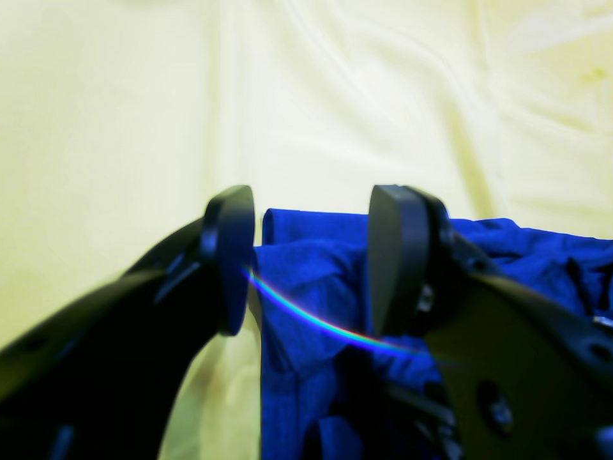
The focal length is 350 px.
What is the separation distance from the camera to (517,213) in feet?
1.069

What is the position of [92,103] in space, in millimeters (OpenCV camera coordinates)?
(-113, -67, 191)

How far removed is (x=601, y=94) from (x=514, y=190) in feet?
0.891

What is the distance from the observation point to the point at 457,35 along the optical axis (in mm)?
324

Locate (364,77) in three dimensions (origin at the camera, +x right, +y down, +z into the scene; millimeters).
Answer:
(45, -117, 267)

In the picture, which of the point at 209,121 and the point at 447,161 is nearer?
the point at 209,121

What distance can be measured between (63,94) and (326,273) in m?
0.168

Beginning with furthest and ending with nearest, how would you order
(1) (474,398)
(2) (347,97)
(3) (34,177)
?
(2) (347,97)
(3) (34,177)
(1) (474,398)

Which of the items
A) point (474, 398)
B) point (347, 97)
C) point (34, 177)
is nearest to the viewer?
point (474, 398)

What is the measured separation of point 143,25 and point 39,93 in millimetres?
69

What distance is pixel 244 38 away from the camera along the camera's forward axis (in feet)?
0.759

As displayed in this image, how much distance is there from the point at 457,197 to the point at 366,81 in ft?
0.405

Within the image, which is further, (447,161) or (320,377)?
(447,161)

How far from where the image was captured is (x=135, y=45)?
205 millimetres

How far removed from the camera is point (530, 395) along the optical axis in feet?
0.192

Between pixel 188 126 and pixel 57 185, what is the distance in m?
0.073

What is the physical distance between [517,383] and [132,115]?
8.34 inches

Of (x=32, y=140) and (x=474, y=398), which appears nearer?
(x=474, y=398)

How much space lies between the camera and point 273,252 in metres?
0.197

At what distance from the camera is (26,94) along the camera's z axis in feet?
0.592

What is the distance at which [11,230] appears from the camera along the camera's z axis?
16.8 centimetres

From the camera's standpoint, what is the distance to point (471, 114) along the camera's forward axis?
315 mm

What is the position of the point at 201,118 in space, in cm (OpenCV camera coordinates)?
(-6.2, -6.6, 21.1)
